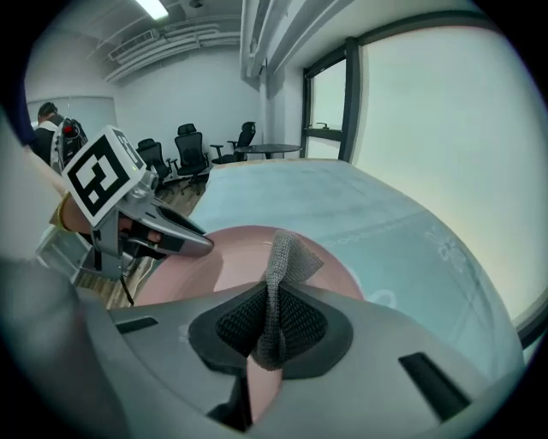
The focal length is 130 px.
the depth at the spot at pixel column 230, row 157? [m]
I'd say 2.114 meters.

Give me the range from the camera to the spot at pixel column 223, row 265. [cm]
The depth is 17.4 centimeters.

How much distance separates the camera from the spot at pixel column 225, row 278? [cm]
The spot at pixel column 225, row 278 sits about 16.0 centimeters away.

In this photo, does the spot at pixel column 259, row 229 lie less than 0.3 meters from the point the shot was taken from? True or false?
true

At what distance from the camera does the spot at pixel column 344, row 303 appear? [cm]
I'd say 6.1 centimeters.

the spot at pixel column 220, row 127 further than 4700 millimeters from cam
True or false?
false

